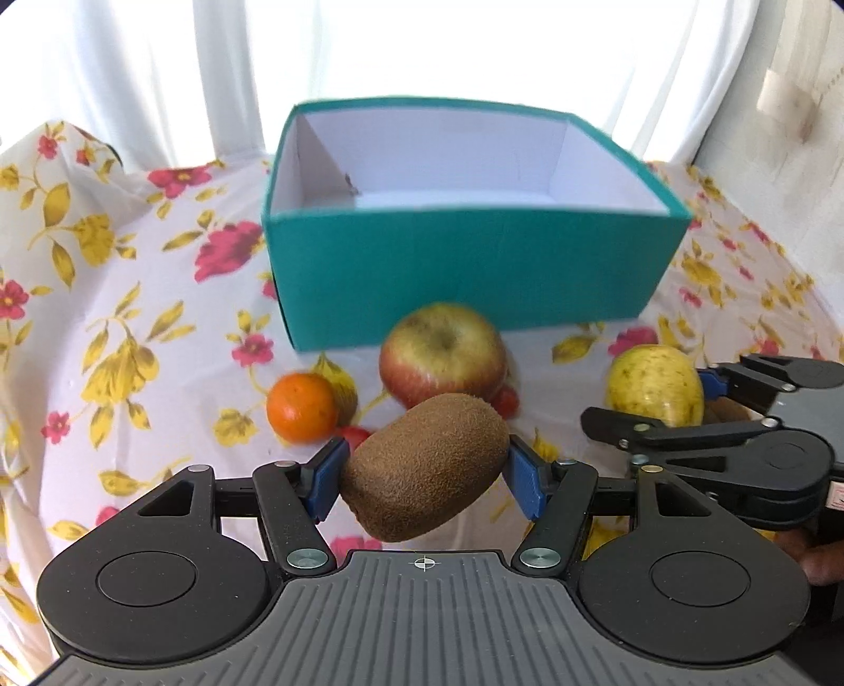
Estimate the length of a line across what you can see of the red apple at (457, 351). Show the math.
Physical size ≈ 6.7 cm
Edges: (379, 360), (503, 347)
Size in pixels = √((503 − 379)² + (360 − 347)²) = 125 px
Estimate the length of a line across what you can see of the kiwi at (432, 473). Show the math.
Physical size ≈ 3.7 cm
Edges: (397, 419), (458, 512)
Size in pixels = √((458 − 397)² + (512 − 419)²) = 111 px
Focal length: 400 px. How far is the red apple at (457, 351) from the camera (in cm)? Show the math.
Depth = focal length × physical size / size in pixels = 400 × 6.7 / 125 = 21.4 cm
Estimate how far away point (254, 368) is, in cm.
24.8
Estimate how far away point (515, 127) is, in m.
0.352
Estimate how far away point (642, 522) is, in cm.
6.6
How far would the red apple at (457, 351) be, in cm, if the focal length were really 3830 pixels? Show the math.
Depth = focal length × physical size / size in pixels = 3830 × 6.7 / 125 = 205.3 cm
